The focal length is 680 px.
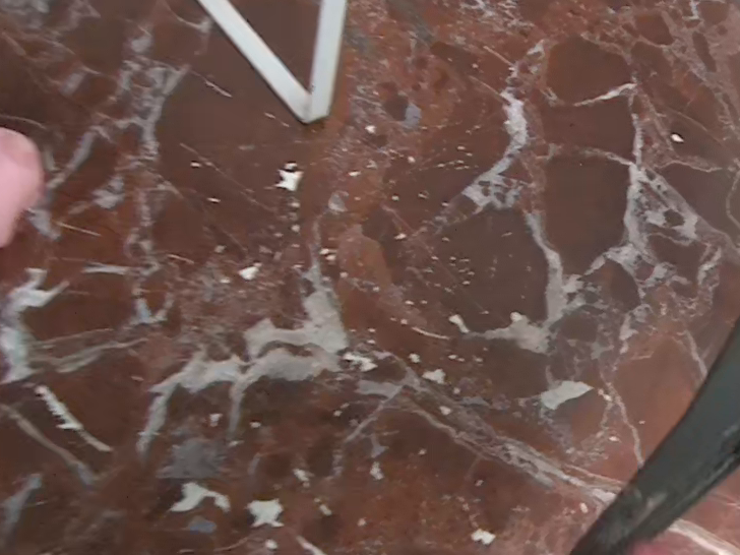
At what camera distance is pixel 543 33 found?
0.441 meters

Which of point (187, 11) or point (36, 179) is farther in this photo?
point (187, 11)

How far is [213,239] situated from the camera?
1.076 feet

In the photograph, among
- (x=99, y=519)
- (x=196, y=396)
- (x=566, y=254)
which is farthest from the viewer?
(x=566, y=254)

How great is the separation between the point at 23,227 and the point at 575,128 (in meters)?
0.268

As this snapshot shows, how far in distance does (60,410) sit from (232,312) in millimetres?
63

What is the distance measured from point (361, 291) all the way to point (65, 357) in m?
0.107

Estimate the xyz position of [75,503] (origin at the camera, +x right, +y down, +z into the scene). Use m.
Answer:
(-0.090, 0.071, 0.272)

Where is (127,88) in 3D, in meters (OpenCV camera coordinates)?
(-0.099, -0.078, 0.359)

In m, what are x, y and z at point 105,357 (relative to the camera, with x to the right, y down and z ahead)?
(-0.089, 0.028, 0.298)

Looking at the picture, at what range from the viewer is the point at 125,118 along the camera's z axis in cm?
35.2

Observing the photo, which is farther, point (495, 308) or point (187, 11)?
point (187, 11)

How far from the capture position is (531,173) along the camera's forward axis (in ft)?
1.240

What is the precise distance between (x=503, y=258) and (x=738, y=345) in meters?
0.239

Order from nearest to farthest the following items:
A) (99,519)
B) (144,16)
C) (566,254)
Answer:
(99,519) < (566,254) < (144,16)

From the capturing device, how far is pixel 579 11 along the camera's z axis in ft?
1.509

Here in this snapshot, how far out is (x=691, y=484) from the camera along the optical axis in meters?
0.111

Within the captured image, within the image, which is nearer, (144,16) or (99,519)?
(99,519)

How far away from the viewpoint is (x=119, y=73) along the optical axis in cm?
36.3

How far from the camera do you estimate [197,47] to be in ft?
1.244

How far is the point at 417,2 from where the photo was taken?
1.407 ft

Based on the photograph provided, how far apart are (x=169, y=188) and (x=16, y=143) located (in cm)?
5.2

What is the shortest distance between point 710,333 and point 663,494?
0.273 metres
